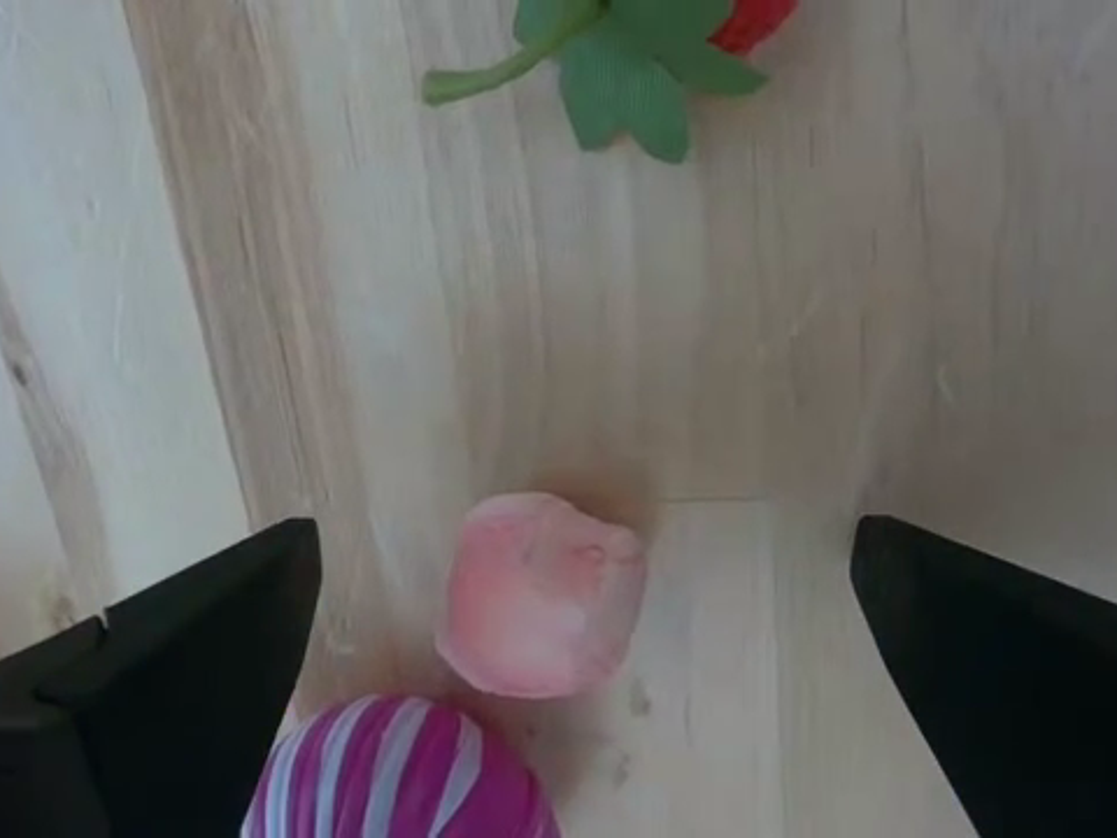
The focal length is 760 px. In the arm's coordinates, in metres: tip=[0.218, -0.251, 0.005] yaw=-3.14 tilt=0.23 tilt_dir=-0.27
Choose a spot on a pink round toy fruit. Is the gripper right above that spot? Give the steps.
Pink round toy fruit: at (548, 569)
Going straight down, the gripper lands at: (594, 558)
Offset right in the picture ≈ -0.006 m
Offset up in the picture ≈ -0.001 m
Picture right, in the arm's axes = (cos(yaw), sin(yaw)) = (cos(-3.14), sin(-3.14)) = (-1.000, -0.002)
Picture up, in the arm's axes = (-sin(yaw), cos(yaw)) = (0.002, -1.000)
Move = offset right · picture right + offset up · picture up = -0.006 · (-1.000, -0.002) + (-0.001) · (0.002, -1.000) = (0.006, 0.001) m
Goal = tip + move = (0.218, -0.251) + (0.006, 0.001) = (0.224, -0.250) m
Length of the move = √(0.006² + 0.001²) = 0.006 m
Lined up (within 0.02 m)? 0.006 < 0.02, so yes
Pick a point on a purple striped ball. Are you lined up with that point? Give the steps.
Purple striped ball: at (392, 769)
Going straight down, the gripper lands at: (594, 558)
Offset right in the picture ≈ -0.029 m
Offset up in the picture ≈ -0.033 m
Picture right, in the arm's axes = (cos(yaw), sin(yaw)) = (cos(-3.14), sin(-3.14)) = (-1.000, -0.002)
Picture up, in the arm's axes = (-sin(yaw), cos(yaw)) = (0.002, -1.000)
Move = offset right · picture right + offset up · picture up = -0.029 · (-1.000, -0.002) + (-0.033) · (0.002, -1.000) = (0.029, 0.033) m
Goal = tip + move = (0.218, -0.251) + (0.029, 0.033) = (0.247, -0.218) m
Length of the move = √(0.029² + 0.033²) = 0.044 m
Lined up (within 0.02 m)? 0.044 ≥ 0.02, so no
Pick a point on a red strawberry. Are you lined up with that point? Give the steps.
Red strawberry: at (738, 43)
Going straight down, the gripper lands at: (594, 558)
Offset right in the picture ≈ 0.015 m
Offset up in the picture ≈ 0.068 m
Picture right, in the arm's axes = (cos(yaw), sin(yaw)) = (cos(-3.14), sin(-3.14)) = (-1.000, -0.002)
Picture up, in the arm's axes = (-sin(yaw), cos(yaw)) = (0.002, -1.000)
Move = offset right · picture right + offset up · picture up = 0.015 · (-1.000, -0.002) + 0.068 · (0.002, -1.000) = (-0.015, -0.068) m
Goal = tip + move = (0.218, -0.251) + (-0.015, -0.068) = (0.203, -0.319) m
Length of the move = √((-0.015)² + (-0.068)²) = 0.070 m
Lined up (within 0.02 m)? 0.070 ≥ 0.02, so no
